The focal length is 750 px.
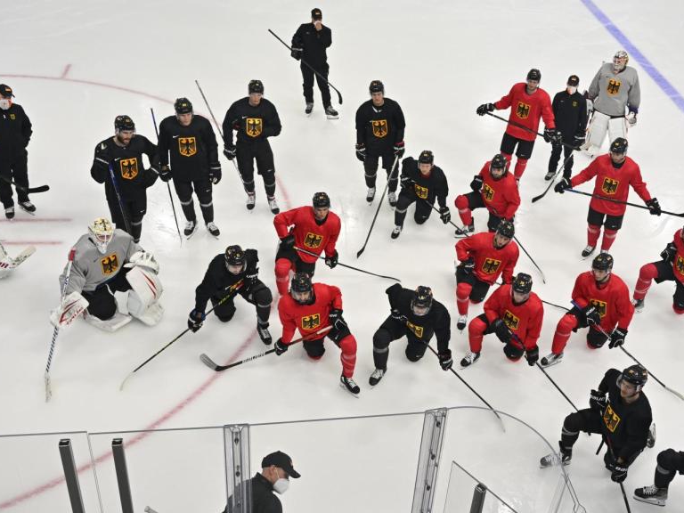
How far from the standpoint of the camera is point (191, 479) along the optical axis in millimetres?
3168

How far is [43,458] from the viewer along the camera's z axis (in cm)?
311

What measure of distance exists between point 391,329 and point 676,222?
11.0ft

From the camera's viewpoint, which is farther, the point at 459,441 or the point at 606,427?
the point at 606,427

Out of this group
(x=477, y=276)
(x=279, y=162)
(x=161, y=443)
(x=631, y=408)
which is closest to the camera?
(x=161, y=443)

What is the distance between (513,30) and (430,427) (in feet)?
26.5

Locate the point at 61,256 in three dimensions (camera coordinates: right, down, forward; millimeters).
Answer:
(-2199, -4, 5904)

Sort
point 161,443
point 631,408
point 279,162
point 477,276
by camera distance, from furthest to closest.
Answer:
point 279,162 > point 477,276 > point 631,408 > point 161,443

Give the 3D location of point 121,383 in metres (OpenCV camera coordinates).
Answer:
(-1.41, 0.81, 4.81)

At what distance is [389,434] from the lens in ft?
11.0

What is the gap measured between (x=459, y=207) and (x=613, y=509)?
107 inches

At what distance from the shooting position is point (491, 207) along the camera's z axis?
19.9ft

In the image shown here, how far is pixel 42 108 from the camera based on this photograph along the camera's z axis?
7922mm

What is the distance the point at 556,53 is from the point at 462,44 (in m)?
1.19

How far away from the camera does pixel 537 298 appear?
4888 millimetres

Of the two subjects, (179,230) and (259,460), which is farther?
(179,230)

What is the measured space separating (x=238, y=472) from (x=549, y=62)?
7701 millimetres

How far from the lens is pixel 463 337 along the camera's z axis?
17.6 feet

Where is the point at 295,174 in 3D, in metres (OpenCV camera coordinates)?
(-0.44, -0.78, 7.11)

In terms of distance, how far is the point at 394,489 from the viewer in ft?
11.3

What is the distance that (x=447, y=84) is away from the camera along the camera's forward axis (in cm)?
885

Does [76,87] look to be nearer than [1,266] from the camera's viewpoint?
No

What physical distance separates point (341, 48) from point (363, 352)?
547cm
